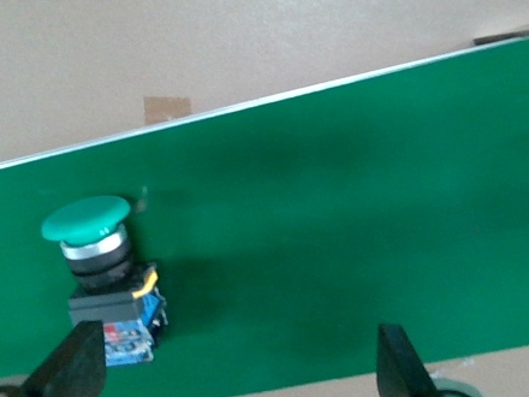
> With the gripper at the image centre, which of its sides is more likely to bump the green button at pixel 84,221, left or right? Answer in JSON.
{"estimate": "left"}
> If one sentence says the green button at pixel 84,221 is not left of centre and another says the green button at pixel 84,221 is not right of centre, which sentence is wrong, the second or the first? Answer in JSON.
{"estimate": "the first"}
